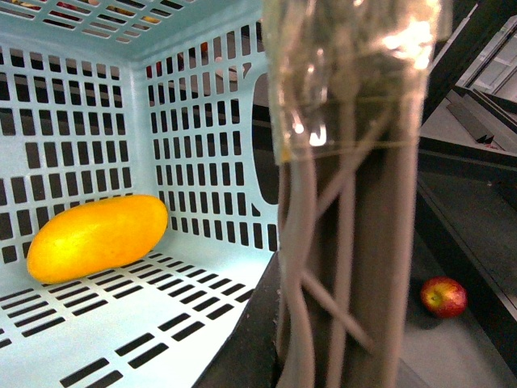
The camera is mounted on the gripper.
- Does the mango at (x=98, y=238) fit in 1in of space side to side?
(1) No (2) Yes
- (1)
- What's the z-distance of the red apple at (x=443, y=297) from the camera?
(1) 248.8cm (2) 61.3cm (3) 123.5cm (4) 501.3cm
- (2)
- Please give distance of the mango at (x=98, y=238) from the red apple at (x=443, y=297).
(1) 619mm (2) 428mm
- (1)
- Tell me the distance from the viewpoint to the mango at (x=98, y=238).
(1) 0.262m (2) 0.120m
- (1)
